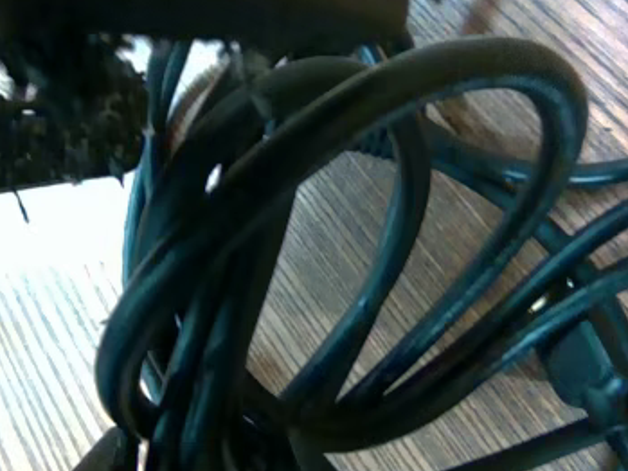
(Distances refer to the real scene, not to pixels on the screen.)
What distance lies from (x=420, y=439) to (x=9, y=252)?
0.165 meters

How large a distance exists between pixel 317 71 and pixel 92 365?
0.160m

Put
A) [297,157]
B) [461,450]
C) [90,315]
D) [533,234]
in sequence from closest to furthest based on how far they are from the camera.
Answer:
[297,157], [533,234], [461,450], [90,315]

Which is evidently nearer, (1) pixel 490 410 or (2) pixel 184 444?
(2) pixel 184 444

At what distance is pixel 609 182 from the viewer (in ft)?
0.462

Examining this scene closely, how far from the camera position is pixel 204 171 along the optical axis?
7.6cm

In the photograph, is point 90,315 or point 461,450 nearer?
point 461,450

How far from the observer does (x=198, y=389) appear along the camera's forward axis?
86 millimetres

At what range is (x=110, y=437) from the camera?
0.081 metres

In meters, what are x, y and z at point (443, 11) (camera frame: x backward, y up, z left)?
(-0.154, 0.056, -0.031)

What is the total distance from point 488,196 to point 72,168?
0.103m

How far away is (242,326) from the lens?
85 mm

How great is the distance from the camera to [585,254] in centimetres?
14.0

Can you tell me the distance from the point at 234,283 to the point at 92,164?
0.088 feet

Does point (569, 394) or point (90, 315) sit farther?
point (90, 315)

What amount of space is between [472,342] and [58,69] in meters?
0.109

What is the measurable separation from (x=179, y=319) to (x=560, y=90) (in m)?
0.068

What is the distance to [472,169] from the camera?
0.150 m

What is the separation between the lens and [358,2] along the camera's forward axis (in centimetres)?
4.8

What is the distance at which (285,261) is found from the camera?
0.561 ft

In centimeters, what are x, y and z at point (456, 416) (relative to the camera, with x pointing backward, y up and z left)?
(-15.5, -4.6, -3.5)

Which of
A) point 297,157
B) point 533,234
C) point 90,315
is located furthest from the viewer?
point 90,315

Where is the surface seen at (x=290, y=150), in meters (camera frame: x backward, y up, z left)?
(-0.070, 0.010, 0.003)
